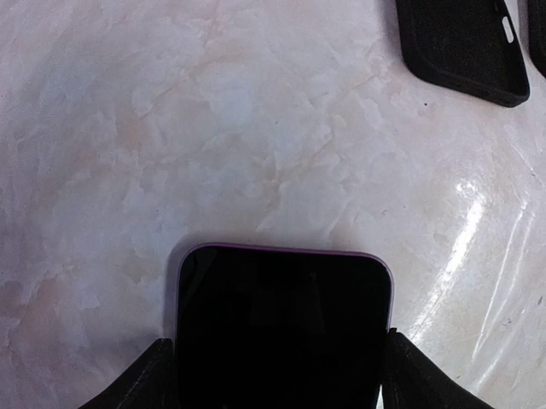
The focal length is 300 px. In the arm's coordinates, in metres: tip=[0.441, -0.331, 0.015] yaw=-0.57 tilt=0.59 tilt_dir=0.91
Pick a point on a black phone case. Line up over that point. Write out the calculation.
Black phone case: pixel (457, 48)
Going straight down, the gripper lands at: (277, 354)
Error right in the picture ≈ 0.093 m
Error up in the picture ≈ 0.126 m
Picture right, in the arm's axes = (cos(yaw), sin(yaw)) = (cos(-0.57), sin(-0.57)) = (0.842, -0.540)
Picture up, in the arm's axes = (-sin(yaw), cos(yaw)) = (0.540, 0.842)
Move = error right · picture right + error up · picture up = 0.093 · (0.842, -0.540) + 0.126 · (0.540, 0.842) = (0.146, 0.056) m
Target = tip + move = (0.441, -0.331) + (0.146, 0.056) = (0.587, -0.275) m
Length of the move = √(0.146² + 0.056²) = 0.156 m
Lined up before moving (within 0.02 m)? 0.156 ≥ 0.02, so no
